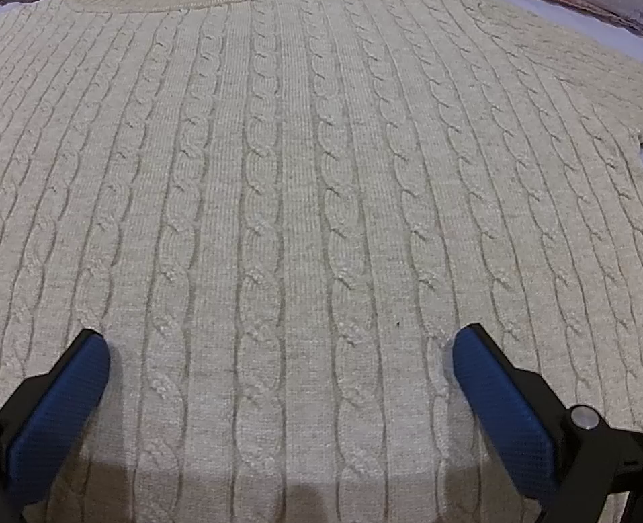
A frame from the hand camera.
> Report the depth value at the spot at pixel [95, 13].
The distance between the lens and the spot at pixel [95, 13] is 23.9 cm.
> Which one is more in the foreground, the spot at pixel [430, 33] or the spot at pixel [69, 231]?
Of the spot at pixel [430, 33] and the spot at pixel [69, 231], the camera is closer to the spot at pixel [69, 231].
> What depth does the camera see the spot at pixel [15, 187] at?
From the viewpoint of this photo, the spot at pixel [15, 187] is 15.0 cm away.
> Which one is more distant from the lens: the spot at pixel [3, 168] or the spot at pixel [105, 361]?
Measured from the camera, the farther of the spot at pixel [3, 168] and the spot at pixel [105, 361] is the spot at pixel [3, 168].
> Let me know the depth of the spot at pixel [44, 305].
The camera's distance to the spot at pixel [44, 305] comes out to 12.4 cm.
